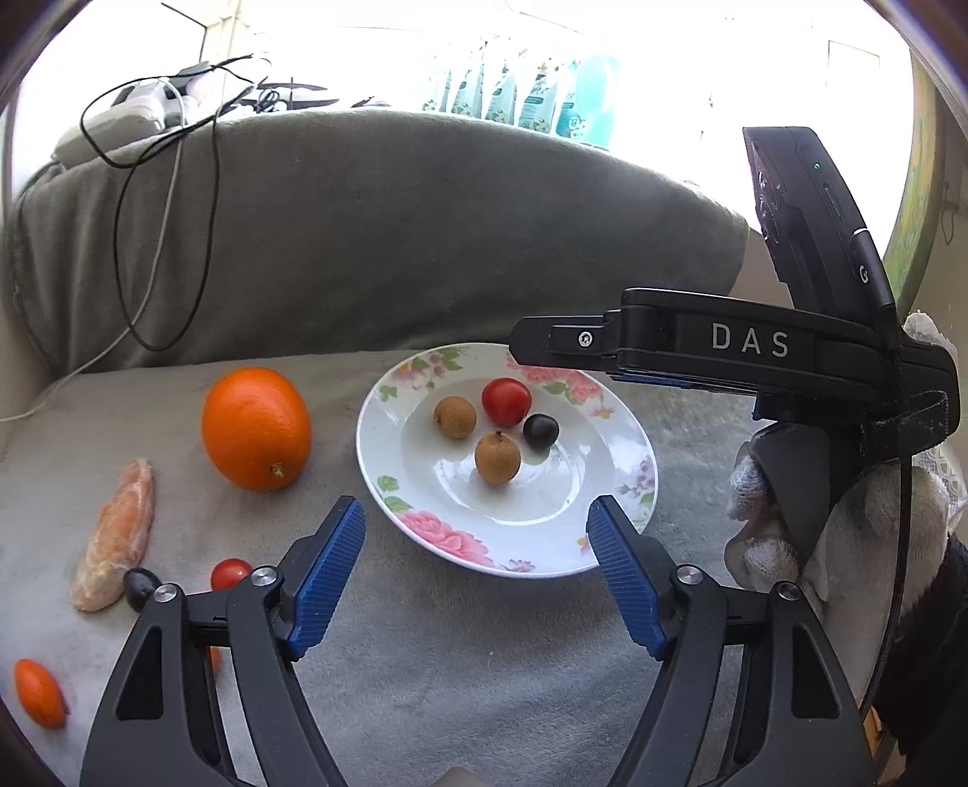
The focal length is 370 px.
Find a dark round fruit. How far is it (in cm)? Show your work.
Position in the image: (541, 430)
Endpoints: (528, 446), (551, 417)
Size in pixels = sqrt((551 - 528)^2 + (446 - 417)^2) = 37 px
Actual size ≈ 2.4 cm
Depth = focal length * actual size / size in pixels = 370 * 2.4 / 37 = 24.0 cm
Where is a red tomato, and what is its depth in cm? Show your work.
Position in the image: (506, 401)
Endpoints: (489, 382), (522, 420)
Size in pixels = sqrt((522 - 489)^2 + (420 - 382)^2) = 50 px
Actual size ≈ 3.3 cm
Depth = focal length * actual size / size in pixels = 370 * 3.3 / 50 = 24.4 cm
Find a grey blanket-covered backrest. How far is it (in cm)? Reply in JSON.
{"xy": [376, 241], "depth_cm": 25.8}
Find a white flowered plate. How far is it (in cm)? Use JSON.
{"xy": [611, 433], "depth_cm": 23.8}
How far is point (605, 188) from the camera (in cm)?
27.8
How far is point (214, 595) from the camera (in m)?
0.06
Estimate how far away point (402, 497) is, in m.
0.17
